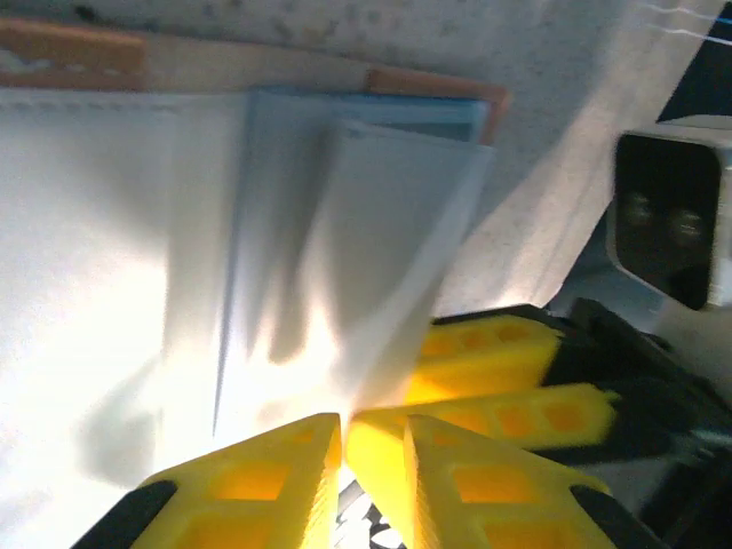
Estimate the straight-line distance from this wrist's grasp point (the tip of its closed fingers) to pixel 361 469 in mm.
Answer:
23

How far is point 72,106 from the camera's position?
0.144ft

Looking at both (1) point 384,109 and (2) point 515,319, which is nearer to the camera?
(1) point 384,109

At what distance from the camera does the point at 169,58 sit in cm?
5.3

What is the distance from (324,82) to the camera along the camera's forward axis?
0.255 feet

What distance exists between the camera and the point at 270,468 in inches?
2.76

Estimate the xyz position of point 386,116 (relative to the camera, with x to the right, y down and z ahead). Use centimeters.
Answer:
(0.4, -2.9, 8.2)

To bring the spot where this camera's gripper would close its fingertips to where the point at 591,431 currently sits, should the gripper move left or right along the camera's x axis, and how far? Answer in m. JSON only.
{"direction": "right", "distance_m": 0.048}

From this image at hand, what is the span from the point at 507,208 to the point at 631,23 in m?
0.109

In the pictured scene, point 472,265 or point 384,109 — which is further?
point 472,265

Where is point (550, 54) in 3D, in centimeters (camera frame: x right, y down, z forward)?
(6.4, -7.6, 15.3)

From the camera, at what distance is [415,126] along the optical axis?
87mm

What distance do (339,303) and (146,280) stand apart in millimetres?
42

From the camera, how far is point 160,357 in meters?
0.069

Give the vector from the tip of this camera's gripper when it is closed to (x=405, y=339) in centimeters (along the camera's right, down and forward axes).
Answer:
(0.9, -1.7, 2.5)

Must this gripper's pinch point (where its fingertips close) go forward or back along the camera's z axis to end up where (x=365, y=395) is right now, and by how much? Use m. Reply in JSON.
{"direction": "forward", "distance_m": 0.024}

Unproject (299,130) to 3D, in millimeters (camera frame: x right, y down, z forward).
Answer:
(-10, -22, 68)

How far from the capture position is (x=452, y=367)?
12.9 centimetres

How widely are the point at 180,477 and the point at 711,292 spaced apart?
0.391ft

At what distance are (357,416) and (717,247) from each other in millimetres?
93

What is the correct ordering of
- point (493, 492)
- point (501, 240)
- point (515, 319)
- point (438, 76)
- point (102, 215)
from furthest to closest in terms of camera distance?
point (501, 240), point (515, 319), point (438, 76), point (493, 492), point (102, 215)

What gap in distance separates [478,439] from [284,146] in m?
0.058

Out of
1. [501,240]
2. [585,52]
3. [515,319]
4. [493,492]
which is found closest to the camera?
[493,492]

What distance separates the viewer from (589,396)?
0.108 m

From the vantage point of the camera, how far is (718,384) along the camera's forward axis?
0.128 metres

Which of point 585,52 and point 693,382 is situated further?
point 585,52

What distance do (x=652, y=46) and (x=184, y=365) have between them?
324 millimetres
